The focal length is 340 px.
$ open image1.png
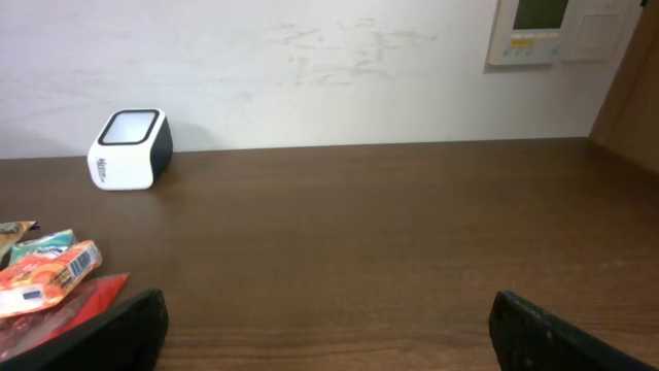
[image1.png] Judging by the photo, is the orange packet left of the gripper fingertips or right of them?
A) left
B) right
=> A
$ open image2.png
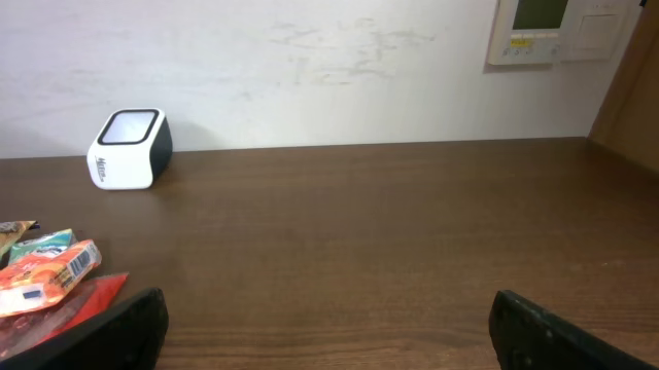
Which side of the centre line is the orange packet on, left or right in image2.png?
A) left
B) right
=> A
